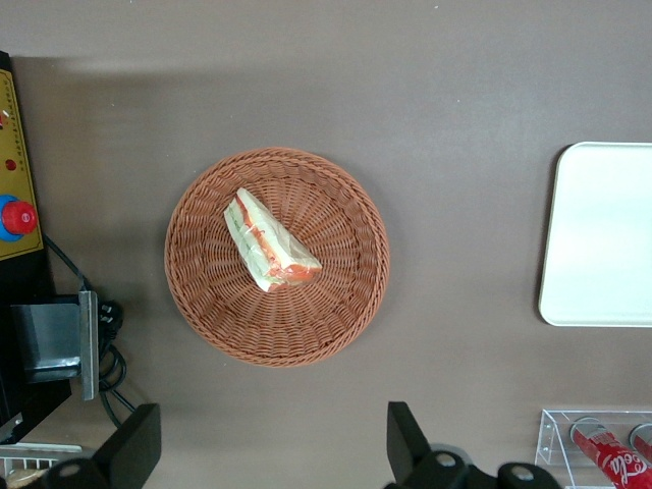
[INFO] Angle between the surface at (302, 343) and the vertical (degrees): 37°
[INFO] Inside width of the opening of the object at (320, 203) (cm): 27 centimetres
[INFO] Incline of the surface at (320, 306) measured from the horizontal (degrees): 6°
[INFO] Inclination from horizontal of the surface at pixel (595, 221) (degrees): 1°
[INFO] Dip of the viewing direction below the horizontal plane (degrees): 80°
